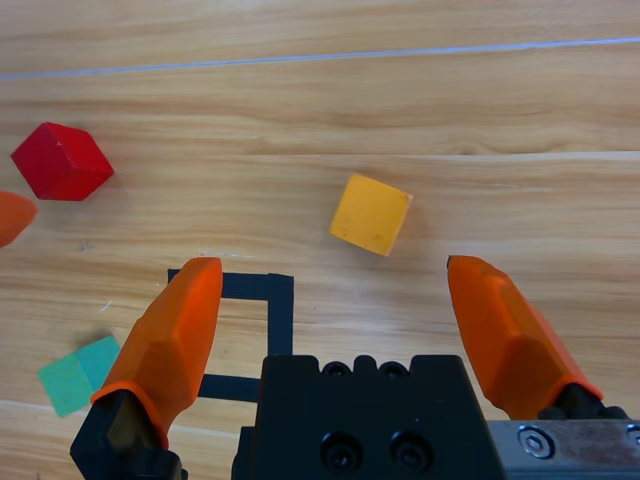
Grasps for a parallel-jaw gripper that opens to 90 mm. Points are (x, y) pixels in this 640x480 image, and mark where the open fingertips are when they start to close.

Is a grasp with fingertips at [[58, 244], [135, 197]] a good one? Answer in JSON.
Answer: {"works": false, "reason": "misses"}

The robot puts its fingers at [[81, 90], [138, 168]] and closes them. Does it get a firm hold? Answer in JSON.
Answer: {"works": false, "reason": "misses"}

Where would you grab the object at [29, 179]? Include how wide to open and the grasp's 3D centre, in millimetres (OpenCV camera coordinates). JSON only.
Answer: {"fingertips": [[58, 112], [95, 217]], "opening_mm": 87, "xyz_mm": [-190, -65, 304]}

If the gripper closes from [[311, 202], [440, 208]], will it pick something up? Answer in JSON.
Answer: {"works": true}

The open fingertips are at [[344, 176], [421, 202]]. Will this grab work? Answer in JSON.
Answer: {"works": true}

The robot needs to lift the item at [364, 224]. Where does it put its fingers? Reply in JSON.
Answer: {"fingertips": [[331, 197], [415, 232]]}

